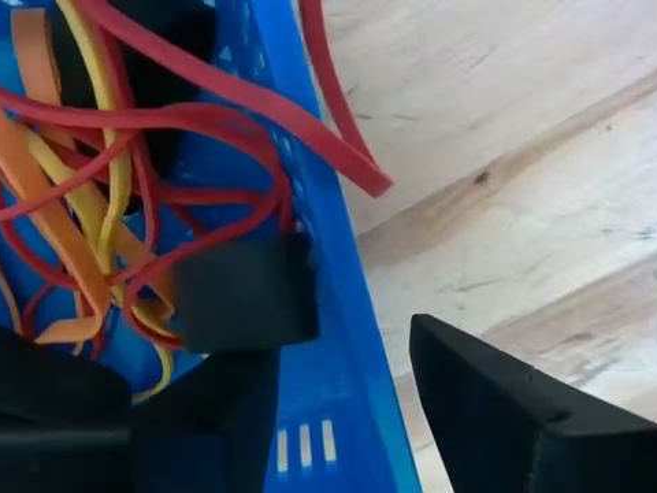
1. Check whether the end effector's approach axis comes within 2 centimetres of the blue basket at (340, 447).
Nope
